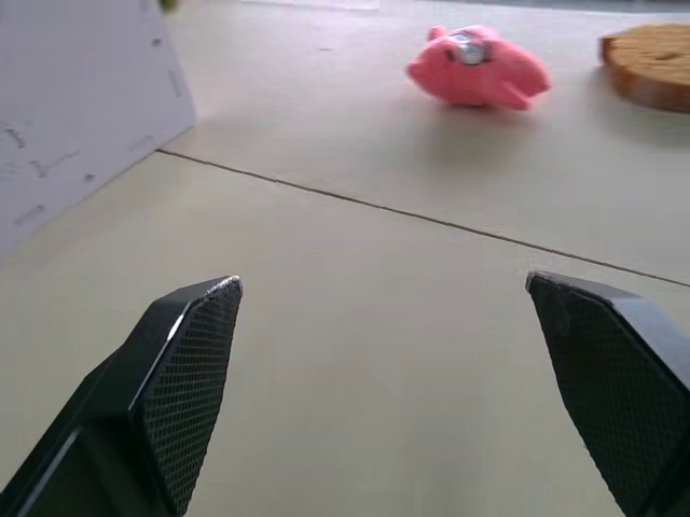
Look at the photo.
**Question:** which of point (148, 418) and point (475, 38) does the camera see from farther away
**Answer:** Point (475, 38) is farther.

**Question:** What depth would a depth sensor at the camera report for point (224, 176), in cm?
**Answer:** The depth is 30.1cm.

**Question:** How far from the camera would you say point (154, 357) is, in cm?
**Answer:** Roughly 6.1cm from the viewpoint.

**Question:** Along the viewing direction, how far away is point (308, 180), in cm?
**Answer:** It's about 28.8cm away.

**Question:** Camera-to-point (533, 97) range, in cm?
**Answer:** I'd estimate 33.4cm.

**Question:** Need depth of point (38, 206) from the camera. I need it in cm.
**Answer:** Estimated at 26.3cm.

